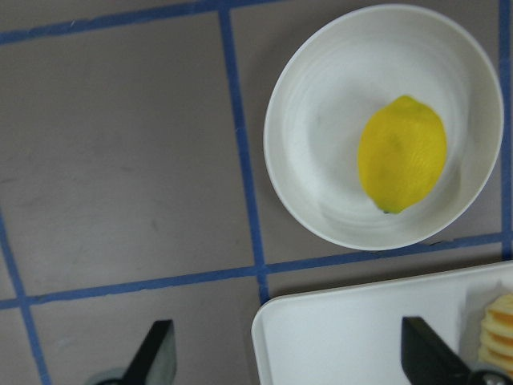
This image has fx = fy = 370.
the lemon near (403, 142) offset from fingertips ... right by 10 cm, then up by 8 cm, then forward by 13 cm
